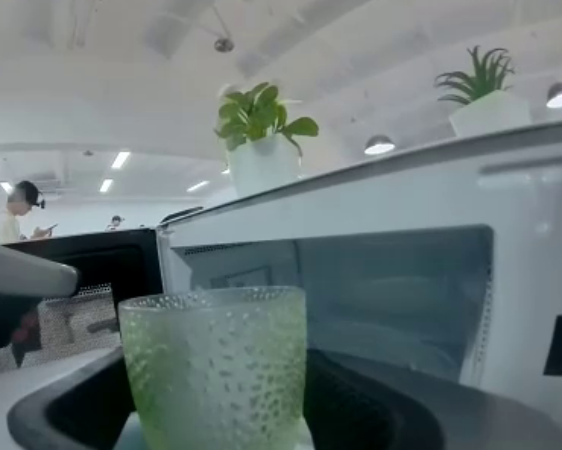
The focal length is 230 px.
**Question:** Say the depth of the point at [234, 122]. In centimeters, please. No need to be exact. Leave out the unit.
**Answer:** 23

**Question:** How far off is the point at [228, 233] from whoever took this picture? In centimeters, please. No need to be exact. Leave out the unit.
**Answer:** 18

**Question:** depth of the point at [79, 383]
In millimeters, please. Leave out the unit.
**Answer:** 47

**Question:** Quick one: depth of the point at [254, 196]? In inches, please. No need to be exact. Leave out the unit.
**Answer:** 6

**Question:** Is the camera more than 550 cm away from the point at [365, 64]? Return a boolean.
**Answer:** false

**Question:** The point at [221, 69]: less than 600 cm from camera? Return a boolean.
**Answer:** true

